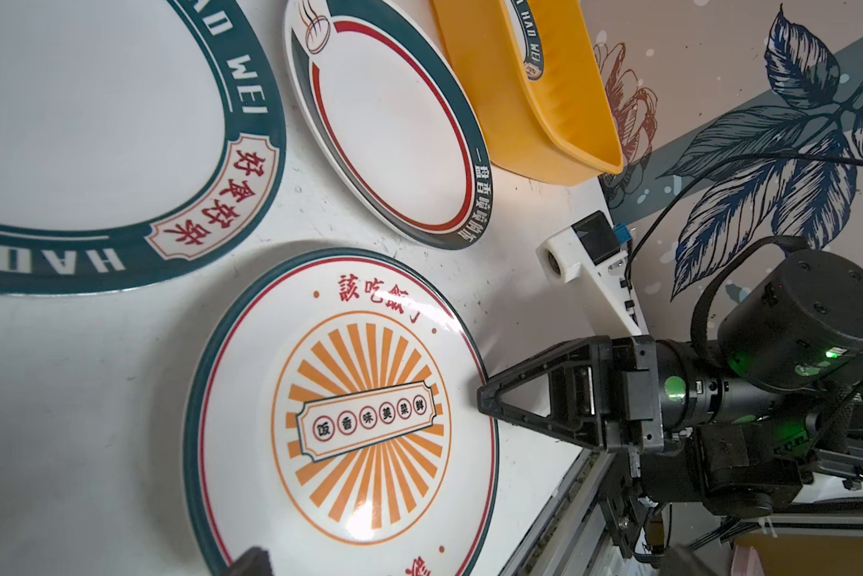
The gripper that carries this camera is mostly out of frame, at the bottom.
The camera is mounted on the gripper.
Say whether the plastic bin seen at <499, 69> is less than 20 inches from the pincer tips.
yes
which way to nudge the arm for the plate seen at <340, 441>, left or right
left
In gripper-forward terms, how far away is the plate seen at <340, 441> from the tips?
3.7 inches
